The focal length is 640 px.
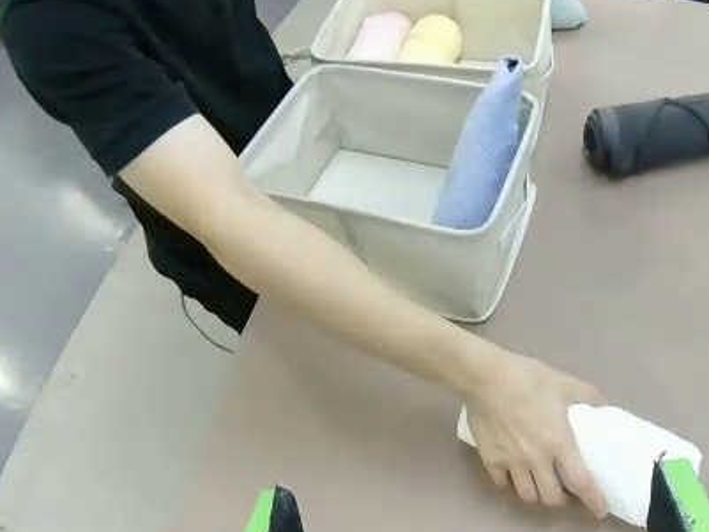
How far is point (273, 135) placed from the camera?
0.71 m

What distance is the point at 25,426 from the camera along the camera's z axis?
1.72 m

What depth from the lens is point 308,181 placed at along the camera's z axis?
31.39 inches

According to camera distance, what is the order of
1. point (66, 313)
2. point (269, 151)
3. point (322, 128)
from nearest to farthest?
point (269, 151)
point (322, 128)
point (66, 313)

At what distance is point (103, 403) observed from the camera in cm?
171.1

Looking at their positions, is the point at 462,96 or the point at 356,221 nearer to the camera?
the point at 356,221

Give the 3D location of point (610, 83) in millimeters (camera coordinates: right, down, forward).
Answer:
(372, -274, 867)

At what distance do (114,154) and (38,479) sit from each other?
142.5cm

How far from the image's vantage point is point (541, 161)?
0.79 metres

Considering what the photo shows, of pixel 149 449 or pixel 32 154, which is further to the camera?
pixel 32 154

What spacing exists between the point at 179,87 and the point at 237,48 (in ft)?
0.64

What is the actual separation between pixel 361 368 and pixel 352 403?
0.04 metres

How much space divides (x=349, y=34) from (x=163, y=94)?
0.40 m

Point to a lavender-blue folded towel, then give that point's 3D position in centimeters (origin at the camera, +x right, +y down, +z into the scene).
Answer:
(481,147), at (12.6, -12.0, 62.8)

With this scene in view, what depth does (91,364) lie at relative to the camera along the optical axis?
5.912 ft

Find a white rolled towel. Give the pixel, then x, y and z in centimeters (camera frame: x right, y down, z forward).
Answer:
[630, 456], at (22.5, 15.6, 47.5)

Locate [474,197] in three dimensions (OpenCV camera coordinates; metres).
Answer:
(0.120, -0.070, 0.635)

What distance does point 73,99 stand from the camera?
530 millimetres

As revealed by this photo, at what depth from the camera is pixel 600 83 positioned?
0.87 metres
